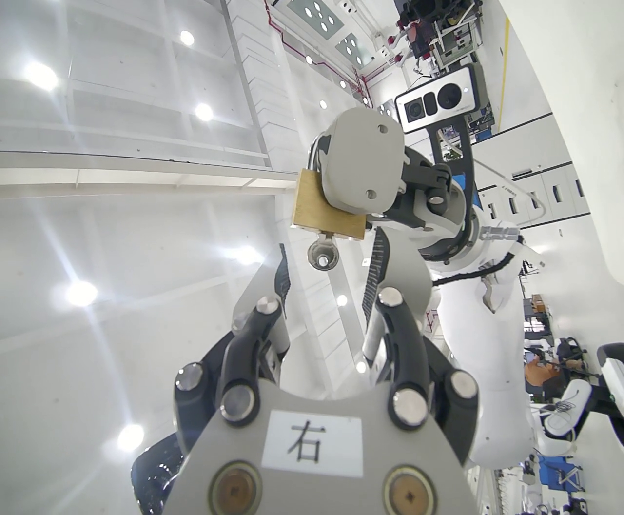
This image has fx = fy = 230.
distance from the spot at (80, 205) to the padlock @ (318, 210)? Approx. 2883 mm.
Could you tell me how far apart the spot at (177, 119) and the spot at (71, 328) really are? Approx. 2555 mm.
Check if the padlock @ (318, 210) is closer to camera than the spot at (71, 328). Yes.
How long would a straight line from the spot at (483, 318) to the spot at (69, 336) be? Approx. 2828 mm.
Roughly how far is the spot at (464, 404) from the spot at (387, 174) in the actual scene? Approx. 108 mm.
